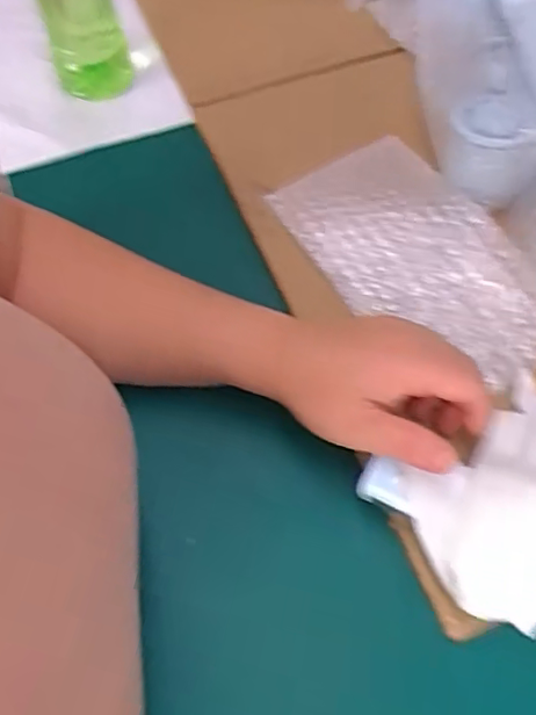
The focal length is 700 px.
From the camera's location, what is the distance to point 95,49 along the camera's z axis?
55.7cm

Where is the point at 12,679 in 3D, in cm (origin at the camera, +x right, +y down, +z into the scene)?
(-9.0, 11.3, 25.3)

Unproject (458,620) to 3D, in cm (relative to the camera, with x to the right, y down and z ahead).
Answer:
(10.6, 14.6, 40.3)

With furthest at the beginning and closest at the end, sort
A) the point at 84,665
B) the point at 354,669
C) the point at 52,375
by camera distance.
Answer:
the point at 354,669, the point at 52,375, the point at 84,665

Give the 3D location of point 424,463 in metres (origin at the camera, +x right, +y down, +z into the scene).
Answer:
(0.085, 0.057, 0.386)

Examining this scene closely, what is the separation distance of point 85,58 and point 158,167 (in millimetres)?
110

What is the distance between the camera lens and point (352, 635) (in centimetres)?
46.2

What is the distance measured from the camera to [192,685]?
18.45 inches

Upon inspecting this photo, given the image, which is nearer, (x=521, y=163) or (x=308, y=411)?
(x=308, y=411)

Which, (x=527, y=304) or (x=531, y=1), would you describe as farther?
(x=531, y=1)

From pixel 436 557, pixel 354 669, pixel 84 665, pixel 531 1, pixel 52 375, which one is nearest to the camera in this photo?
pixel 84 665

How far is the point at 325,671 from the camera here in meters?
0.462

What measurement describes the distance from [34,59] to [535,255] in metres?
0.464

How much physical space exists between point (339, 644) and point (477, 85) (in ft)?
1.342

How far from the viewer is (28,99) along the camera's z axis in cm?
58.8

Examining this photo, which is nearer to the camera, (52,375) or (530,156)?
(52,375)

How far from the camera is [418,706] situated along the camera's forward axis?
446mm

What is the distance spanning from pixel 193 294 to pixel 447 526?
20.8 cm

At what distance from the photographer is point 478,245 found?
48.2 centimetres

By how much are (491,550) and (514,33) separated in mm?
412

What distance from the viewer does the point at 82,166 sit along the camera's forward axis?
22.21 inches

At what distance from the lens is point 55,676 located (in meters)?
0.266

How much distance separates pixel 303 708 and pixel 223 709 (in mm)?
51
